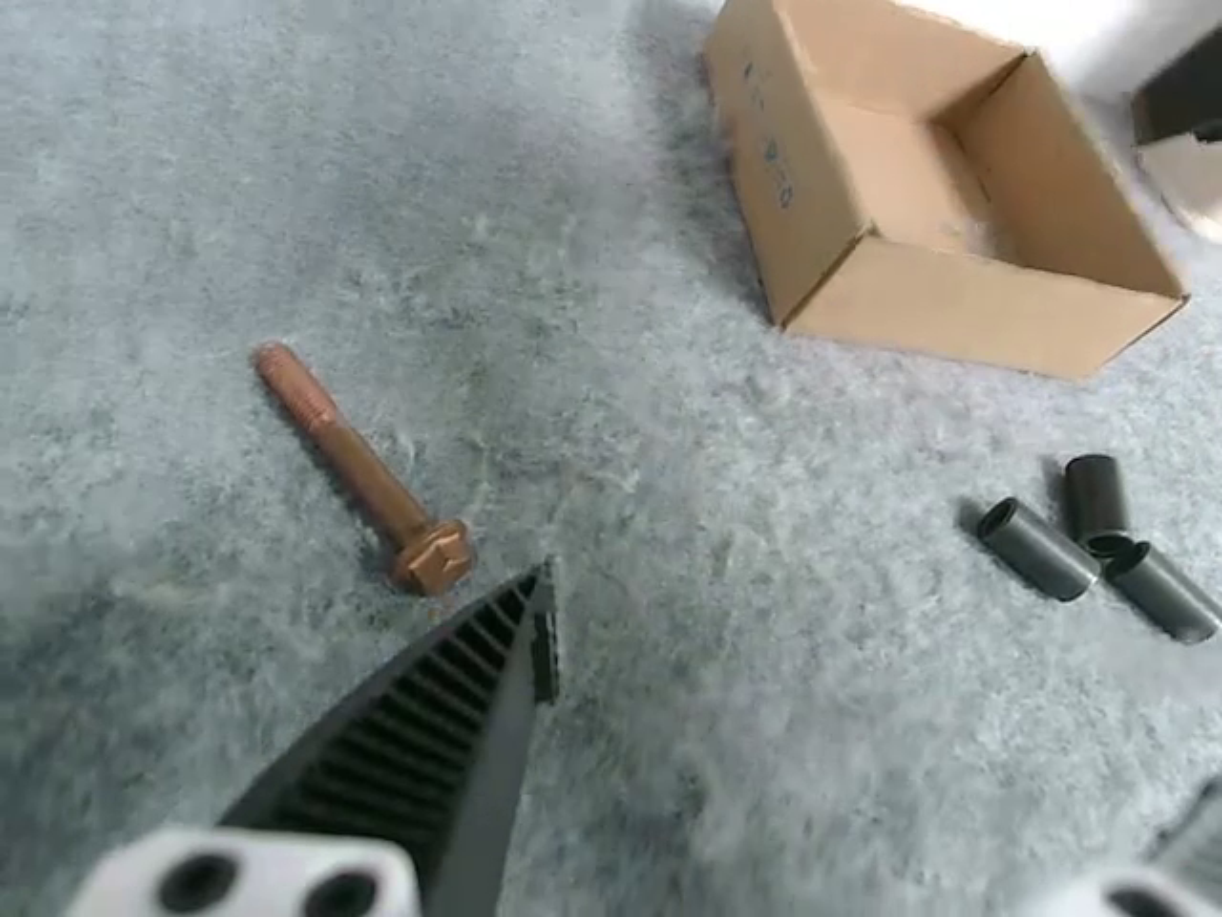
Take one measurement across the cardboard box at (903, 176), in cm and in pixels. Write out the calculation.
True span: about 16.1 cm
Edges: (729, 147), (1134, 215)
Span in the image = sqrt((1134 - 729)^2 + (215 - 147)^2) = 411 px
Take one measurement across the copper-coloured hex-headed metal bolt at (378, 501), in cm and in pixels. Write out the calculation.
True span: about 6.1 cm
Edges: (284, 406), (456, 580)
Span in the image = sqrt((456 - 284)^2 + (580 - 406)^2) = 245 px
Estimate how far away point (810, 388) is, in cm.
28.8
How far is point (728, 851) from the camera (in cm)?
19.7
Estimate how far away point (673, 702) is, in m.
0.21
